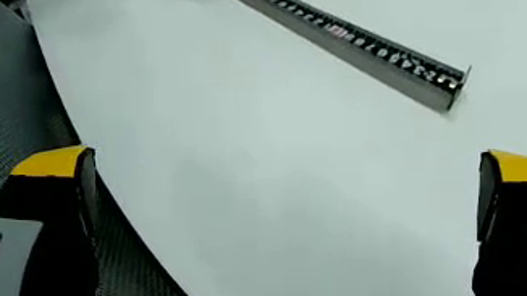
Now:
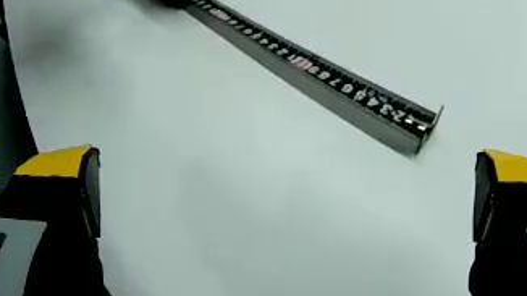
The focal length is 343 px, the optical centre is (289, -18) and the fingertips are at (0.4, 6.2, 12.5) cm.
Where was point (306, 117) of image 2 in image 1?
[339, 82]
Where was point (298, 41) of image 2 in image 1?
[331, 12]
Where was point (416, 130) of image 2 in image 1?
[447, 88]
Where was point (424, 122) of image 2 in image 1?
[454, 80]
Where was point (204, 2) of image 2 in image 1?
out of view
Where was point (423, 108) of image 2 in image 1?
[452, 68]
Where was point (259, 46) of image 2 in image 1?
[294, 17]
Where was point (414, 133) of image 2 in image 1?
[446, 90]
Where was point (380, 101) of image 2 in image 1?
[413, 63]
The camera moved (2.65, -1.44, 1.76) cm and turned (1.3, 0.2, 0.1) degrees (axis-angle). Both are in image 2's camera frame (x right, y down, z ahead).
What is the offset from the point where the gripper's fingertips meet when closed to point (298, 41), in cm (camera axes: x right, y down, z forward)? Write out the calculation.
Match in image 1: (331, 12)
Lens distortion: small
Without the rotation = (331, 12) rotated by (-1.3, -0.2, -0.1) degrees = (330, 20)
Parallax in x = 330 - 298 = 32 px
Pixels from centre = 330 - 289 = 41 px
Depth = (focal length * move right - pixels from centre * move ahead) / parallax = (343 * 2.65 - 41 * 1.76) / 32 = (908.95 - 72.16) / 32 = 836.79 / 32 = 26.1 cm
Right of the camera = (x - centre x) * depth / focal length = (298 - 289) * 26.1 / 343 = 0.7 cm
Down from the camera = (y - centre y) * depth / focal length = (41 - (-18)) * 26.1 / 343 = 4.5 cm
From the fingertips = (right, down, depth) - fingertips = (0.7, 4.5, 26.1) - (0.4, 6.2, 12.5) = (0.3, -1.7, 13.6) cm
If I closed now, would that point be between the fingertips? no
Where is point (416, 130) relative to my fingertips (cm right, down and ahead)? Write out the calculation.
Match in image 1: (447, 88)
Lens distortion: too large to triangulate
Depth by eye ~ 17.9 cm
Right of the camera ~ 7.4 cm
Down from the camera ~ 8.7 cm
From the fingertips = (right, down, depth) - fingertips = (7.4, 8.7, 17.9) - (0.4, 6.2, 12.5) = (7.0, 2.5, 5.4) cm
If I closed now, would that point be between the fingertips? no
